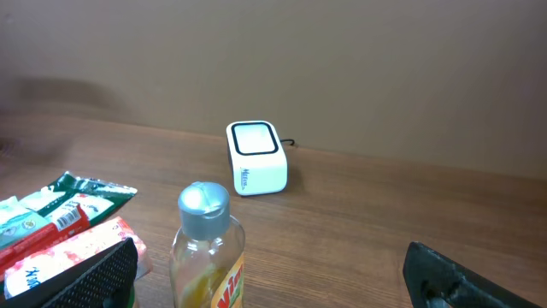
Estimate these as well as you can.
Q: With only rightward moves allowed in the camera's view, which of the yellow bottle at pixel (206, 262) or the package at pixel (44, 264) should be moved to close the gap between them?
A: the package
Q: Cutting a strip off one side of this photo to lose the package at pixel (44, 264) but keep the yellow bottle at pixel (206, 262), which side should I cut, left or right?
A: left
